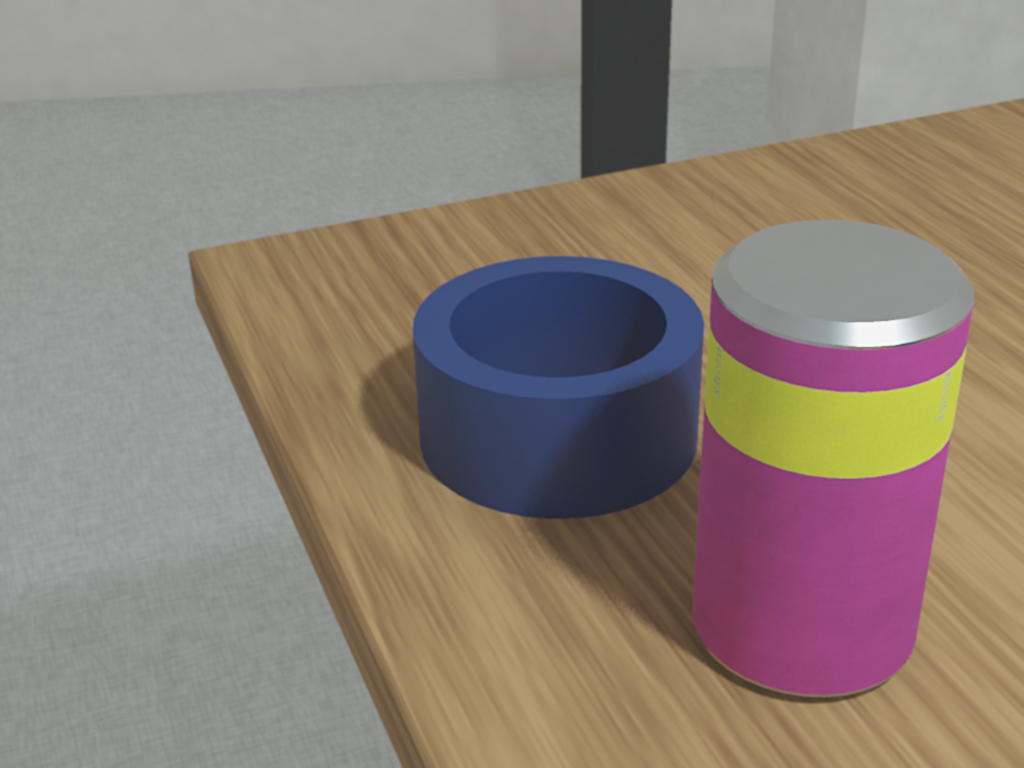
Length of the straight line joining point (595,480) and the can at (824,451) (m)? Answer: Around 0.127 m
Looking at this photo, is point (595,480) farther from the camera than the can at (824,451)? Write 1 for yes and 0 for no. Answer: 1
Is point (152,490) out past 3 m from the camera? Write 1 for yes and 0 for no. Answer: 0
Between point (609,24) and point (216,241), what's closest to the camera? Answer: Point (609,24)
From where this photo was taken, how far away is point (541,250) (m)? Answer: Around 0.649 m
From the camera, how far is point (746,520) (m)? Answer: Around 0.377 m
